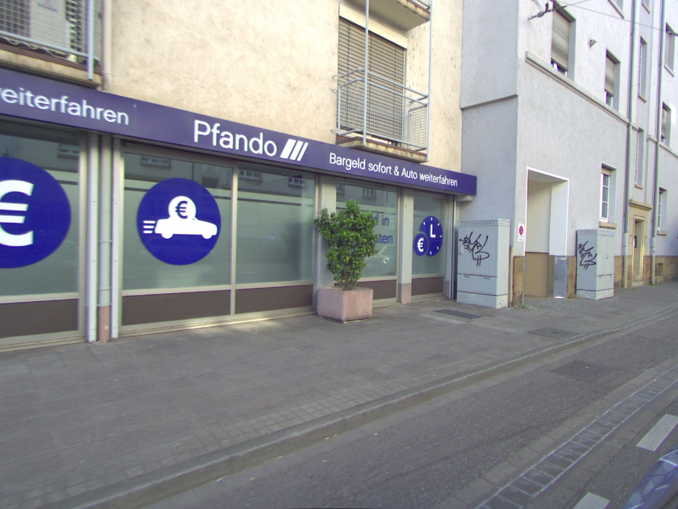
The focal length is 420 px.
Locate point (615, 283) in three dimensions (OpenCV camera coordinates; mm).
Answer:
(8891, 907, 13632)

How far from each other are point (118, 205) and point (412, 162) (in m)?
5.37

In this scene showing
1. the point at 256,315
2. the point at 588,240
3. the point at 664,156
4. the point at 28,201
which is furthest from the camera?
the point at 664,156

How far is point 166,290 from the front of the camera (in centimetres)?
586

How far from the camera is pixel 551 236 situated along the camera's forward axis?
11.6m

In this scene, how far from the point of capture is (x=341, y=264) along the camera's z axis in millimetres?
7043

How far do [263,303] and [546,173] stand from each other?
8003 mm

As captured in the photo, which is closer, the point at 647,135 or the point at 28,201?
the point at 28,201

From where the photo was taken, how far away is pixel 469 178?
31.9ft

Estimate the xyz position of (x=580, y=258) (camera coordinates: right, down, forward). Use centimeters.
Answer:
(659, 11, 1157)

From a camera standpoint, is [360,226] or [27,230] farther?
[360,226]

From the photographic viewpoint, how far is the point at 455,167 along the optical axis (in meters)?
10.1

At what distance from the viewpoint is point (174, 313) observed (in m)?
5.93

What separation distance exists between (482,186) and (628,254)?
309 inches

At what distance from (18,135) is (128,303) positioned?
2.57 m

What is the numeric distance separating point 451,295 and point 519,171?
3113 mm

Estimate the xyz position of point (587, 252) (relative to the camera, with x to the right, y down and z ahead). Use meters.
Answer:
(6.71, -0.05, 11.44)

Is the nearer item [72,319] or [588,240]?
[72,319]

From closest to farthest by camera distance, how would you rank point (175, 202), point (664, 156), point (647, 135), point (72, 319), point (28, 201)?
1. point (28, 201)
2. point (72, 319)
3. point (175, 202)
4. point (647, 135)
5. point (664, 156)

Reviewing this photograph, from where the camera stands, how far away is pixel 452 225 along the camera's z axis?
10185 millimetres

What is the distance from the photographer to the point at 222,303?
20.9 feet

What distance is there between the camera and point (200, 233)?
6111 millimetres

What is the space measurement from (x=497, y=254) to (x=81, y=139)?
778 centimetres
